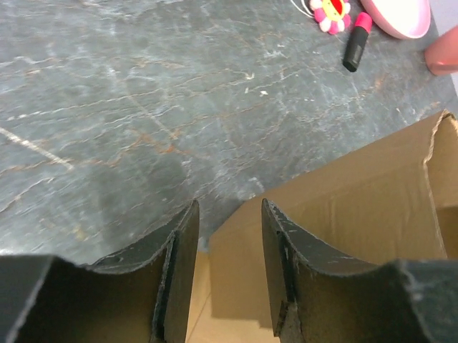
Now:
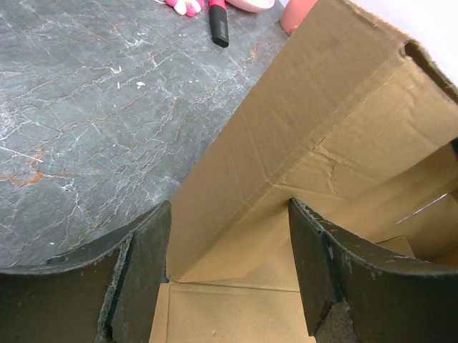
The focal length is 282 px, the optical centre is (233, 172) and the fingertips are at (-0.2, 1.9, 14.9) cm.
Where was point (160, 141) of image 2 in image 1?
[261, 147]
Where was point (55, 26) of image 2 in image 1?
[218, 30]
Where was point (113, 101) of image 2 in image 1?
[238, 103]
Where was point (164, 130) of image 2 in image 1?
[267, 138]
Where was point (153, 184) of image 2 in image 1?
[243, 181]
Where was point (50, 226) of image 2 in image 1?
[167, 187]
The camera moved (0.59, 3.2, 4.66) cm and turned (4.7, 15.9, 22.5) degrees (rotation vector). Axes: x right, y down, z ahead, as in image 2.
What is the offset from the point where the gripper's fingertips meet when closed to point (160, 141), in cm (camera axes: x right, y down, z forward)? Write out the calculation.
Same point in image 1: (261, 147)
Lens distortion: small
Corrected for the turn = (261, 147) rotated by (-4.7, -15.9, -22.5) degrees = (177, 176)
Disparity in y = 176 - 141 = 35 px
Pixels from centre = 176 - 172 = 4 px
Depth = (focal length · move down - pixels from centre · move ahead) / disparity = (282 · 3.2 - 4 · 4.66) / 35 = (902.4 - 18.64) / 35 = 883.76 / 35 = 25.3 cm
Right of the camera = (x - centre x) · depth / focal length = (160 - 233) · 25.3 / 282 = -6.5 cm
Down from the camera = (y - centre y) · depth / focal length = (141 - 172) · 25.3 / 282 = -2.8 cm
Offset = (right, down, depth) - fingertips = (-6.5, -2.8, 25.3) - (-0.2, 1.9, 14.9) = (-6.3, -4.7, 10.4) cm
If I closed now, would that point be between the fingertips? no
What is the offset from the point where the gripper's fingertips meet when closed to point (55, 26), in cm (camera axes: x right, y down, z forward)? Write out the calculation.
Same point in image 1: (218, 30)
Lens distortion: small
Corrected for the turn = (218, 30) rotated by (-4.7, -15.9, -22.5) degrees = (88, 80)
Disparity in y = 80 - 26 = 54 px
Pixels from centre = 80 - 172 = -92 px
Depth = (focal length · move down - pixels from centre · move ahead) / disparity = (282 · 3.2 - (-92) · 4.66) / 54 = (902.4 - (-428.72)) / 54 = 1331.12 / 54 = 24.7 cm
Right of the camera ≈ -15.8 cm
Down from the camera ≈ -13.0 cm
Offset = (right, down, depth) - fingertips = (-15.8, -13.0, 24.7) - (-0.2, 1.9, 14.9) = (-15.6, -14.9, 9.8) cm
If I closed now, would that point be between the fingertips? no
